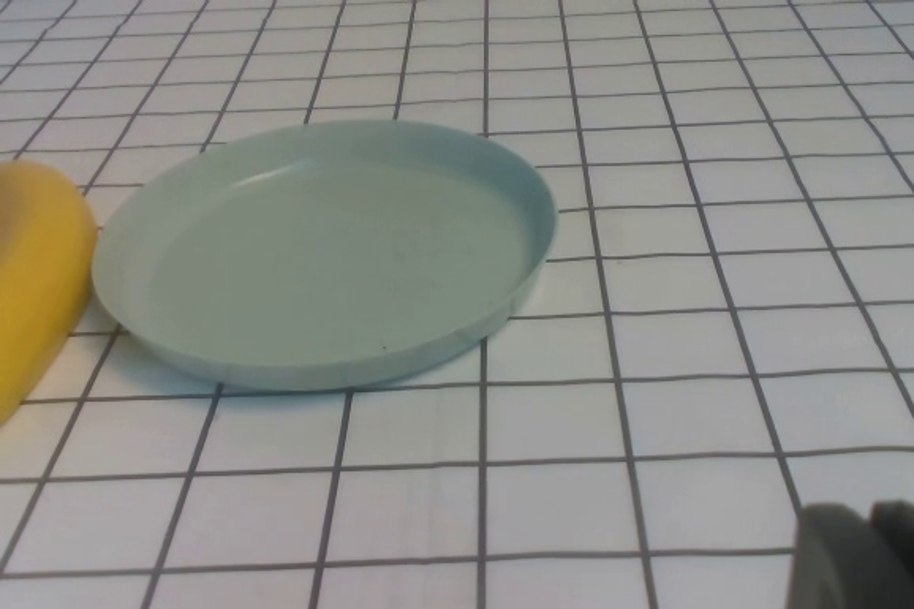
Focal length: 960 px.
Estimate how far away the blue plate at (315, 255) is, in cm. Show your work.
Physical size: about 19.1 cm
Opposite edges: (92, 268), (550, 245)
Size in pixels = sqrt((550 - 92)^2 + (268 - 245)^2) = 459 px
Distance from the camera = focal length * physical size / size in pixels = 960 * 19.1 / 459 = 39.9 cm
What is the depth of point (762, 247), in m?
0.426
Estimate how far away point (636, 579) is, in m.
0.289
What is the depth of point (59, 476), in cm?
33.5
